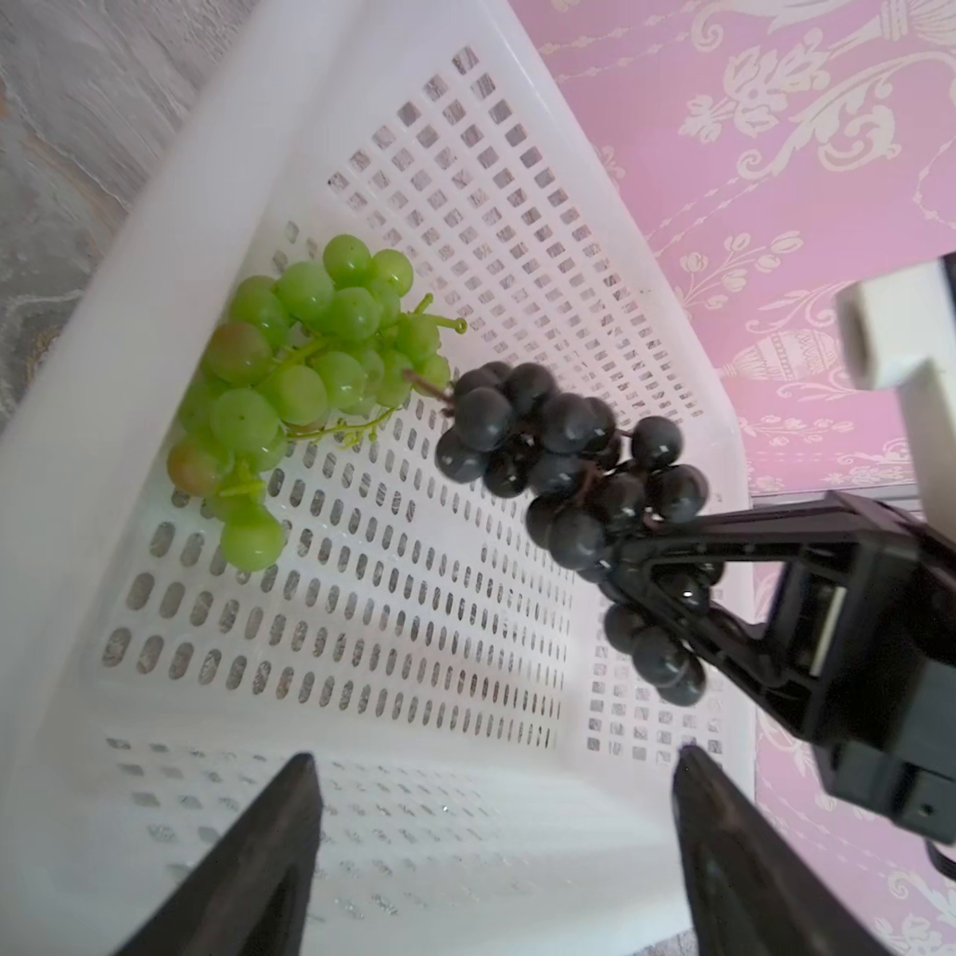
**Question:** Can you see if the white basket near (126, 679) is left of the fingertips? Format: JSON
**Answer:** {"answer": true}

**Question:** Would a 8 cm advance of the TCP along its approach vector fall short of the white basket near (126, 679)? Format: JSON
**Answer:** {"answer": false}

